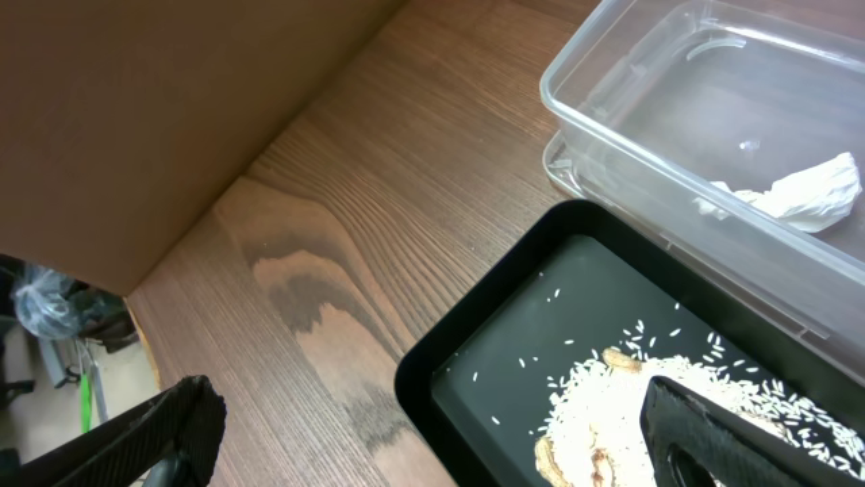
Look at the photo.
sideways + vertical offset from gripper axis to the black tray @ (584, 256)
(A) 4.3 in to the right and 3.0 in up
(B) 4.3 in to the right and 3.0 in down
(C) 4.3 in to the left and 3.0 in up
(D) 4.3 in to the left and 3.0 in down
B
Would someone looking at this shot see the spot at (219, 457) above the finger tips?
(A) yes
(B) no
B
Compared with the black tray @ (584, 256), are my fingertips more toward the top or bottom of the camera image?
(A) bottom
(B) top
A
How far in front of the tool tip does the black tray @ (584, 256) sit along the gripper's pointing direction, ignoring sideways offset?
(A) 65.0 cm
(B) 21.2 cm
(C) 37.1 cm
B
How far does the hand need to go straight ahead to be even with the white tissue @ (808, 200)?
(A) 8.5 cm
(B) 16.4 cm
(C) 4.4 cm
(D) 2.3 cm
B
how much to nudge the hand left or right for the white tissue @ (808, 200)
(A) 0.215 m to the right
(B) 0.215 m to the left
A
